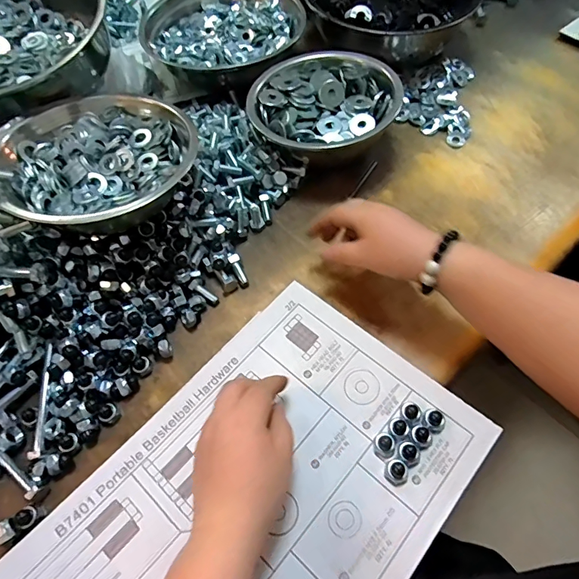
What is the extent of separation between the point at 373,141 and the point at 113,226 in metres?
0.33

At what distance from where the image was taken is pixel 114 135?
0.43 m

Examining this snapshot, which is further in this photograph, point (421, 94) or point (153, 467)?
point (421, 94)

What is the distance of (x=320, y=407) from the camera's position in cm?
36.3

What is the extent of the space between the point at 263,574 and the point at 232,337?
0.631 feet

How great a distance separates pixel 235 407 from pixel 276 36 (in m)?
0.54

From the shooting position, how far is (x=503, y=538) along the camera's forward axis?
106.5 cm

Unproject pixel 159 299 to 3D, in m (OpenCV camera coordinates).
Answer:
(-0.122, 0.010, 0.400)

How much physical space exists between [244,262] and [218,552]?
272 mm

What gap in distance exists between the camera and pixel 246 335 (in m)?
0.40

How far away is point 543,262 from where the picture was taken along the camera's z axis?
441 mm

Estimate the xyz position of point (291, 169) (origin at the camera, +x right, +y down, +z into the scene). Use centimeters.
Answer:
(0.2, -13.8, 49.0)

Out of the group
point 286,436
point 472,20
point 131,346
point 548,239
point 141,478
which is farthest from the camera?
point 472,20

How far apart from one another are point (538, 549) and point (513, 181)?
100.4 centimetres

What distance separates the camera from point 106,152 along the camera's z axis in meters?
0.42

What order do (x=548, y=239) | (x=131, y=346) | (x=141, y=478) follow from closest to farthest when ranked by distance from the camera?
(x=141, y=478)
(x=131, y=346)
(x=548, y=239)

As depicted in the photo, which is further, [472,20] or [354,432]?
[472,20]

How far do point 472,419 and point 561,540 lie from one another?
1003mm

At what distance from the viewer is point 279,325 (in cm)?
40.4

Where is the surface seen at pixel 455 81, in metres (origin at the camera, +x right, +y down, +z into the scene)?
(0.230, -0.289, 0.589)

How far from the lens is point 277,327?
1.321 feet

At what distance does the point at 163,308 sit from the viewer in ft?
1.34

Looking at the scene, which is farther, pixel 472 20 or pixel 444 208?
pixel 472 20
